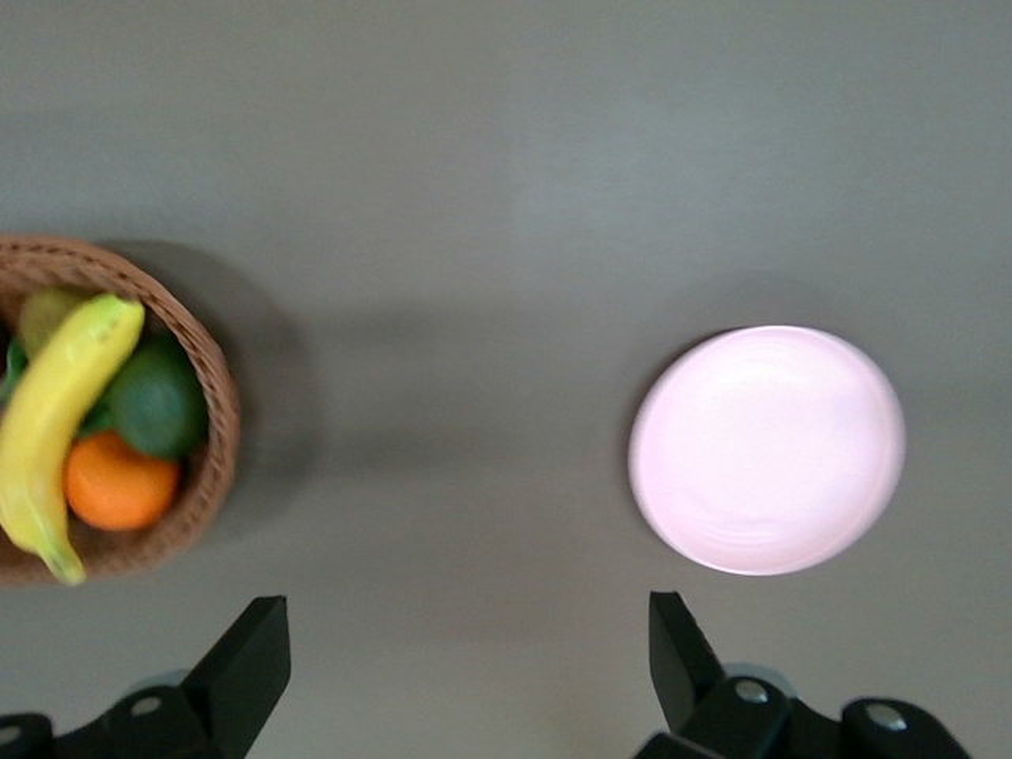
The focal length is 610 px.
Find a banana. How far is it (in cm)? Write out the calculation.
Pixel: (56, 427)
Edge pixels: (31, 551), (87, 300)
Size in the image = sqrt((87 - 31)^2 + (551 - 300)^2) = 257 px
Actual size ≈ 17.0 cm
Depth = focal length * actual size / size in the image = 610 * 17.0 / 257 = 40.4 cm
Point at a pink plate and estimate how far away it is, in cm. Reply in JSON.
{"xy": [769, 448], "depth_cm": 47.0}
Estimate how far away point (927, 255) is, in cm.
44.2
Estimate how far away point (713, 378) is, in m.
0.457
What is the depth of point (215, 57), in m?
0.424
